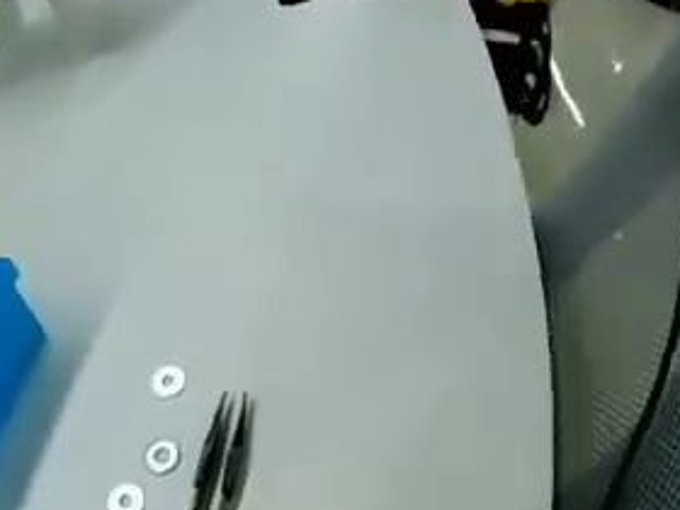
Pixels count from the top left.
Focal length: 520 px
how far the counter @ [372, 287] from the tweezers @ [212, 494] 5.1 inches
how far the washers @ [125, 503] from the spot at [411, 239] 7.9 inches
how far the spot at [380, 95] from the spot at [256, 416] 11.2 inches
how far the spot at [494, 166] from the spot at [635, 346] 6.3 inches
